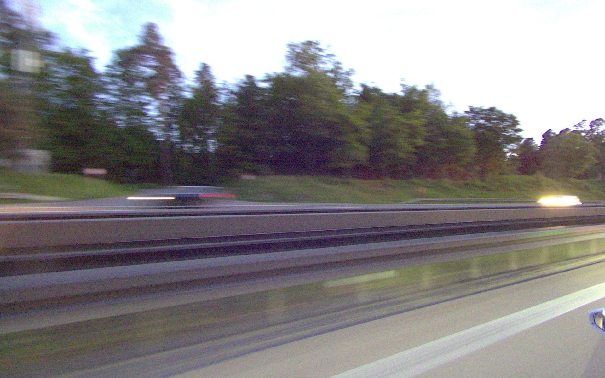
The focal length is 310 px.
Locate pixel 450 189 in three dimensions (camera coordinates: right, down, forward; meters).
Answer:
(23.47, -0.28, 49.89)

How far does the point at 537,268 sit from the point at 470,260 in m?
1.17

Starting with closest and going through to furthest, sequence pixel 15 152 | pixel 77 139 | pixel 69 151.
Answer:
pixel 15 152 < pixel 69 151 < pixel 77 139

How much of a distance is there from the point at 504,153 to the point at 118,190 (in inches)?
2702

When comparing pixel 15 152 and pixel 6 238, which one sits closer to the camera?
pixel 6 238

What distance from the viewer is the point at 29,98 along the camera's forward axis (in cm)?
2532

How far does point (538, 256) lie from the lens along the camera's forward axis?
7212mm

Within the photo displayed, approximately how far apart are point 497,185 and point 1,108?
71409 millimetres

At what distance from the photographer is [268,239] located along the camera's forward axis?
4.79 m

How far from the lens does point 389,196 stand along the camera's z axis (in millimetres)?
39913

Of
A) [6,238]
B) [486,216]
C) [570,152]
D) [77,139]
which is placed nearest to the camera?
[6,238]

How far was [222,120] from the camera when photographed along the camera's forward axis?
1701 inches

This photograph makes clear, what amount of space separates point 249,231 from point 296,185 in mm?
32796

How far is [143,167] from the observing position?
6209 centimetres

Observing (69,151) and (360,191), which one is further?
(69,151)

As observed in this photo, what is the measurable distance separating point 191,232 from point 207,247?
1602 mm

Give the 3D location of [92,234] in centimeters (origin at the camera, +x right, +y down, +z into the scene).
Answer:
(-172, 34, 251)

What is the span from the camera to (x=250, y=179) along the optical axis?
34.1 meters

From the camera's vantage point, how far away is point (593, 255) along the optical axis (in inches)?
298

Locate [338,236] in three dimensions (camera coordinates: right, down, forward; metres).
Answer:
(0.62, 0.80, 5.68)

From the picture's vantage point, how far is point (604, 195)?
71.9 metres

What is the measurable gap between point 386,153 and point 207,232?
5174 cm

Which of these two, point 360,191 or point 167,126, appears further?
point 167,126
